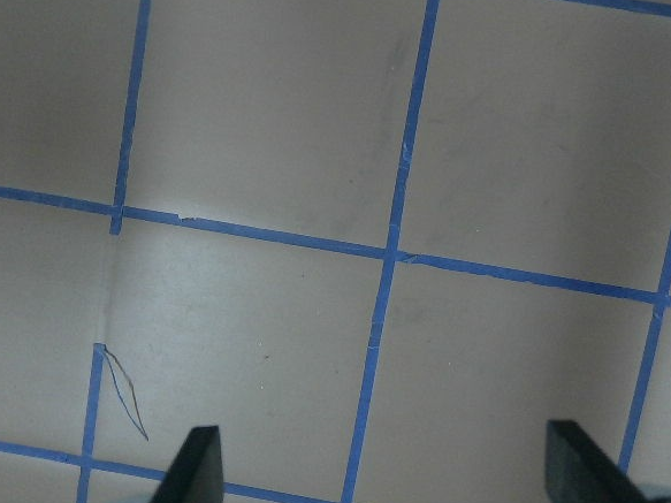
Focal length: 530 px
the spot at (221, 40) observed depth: 0.456 m
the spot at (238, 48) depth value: 0.456 m
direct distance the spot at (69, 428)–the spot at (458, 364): 0.370 m
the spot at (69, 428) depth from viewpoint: 0.509 m
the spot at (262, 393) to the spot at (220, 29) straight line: 0.325 m
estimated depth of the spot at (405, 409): 0.490 m
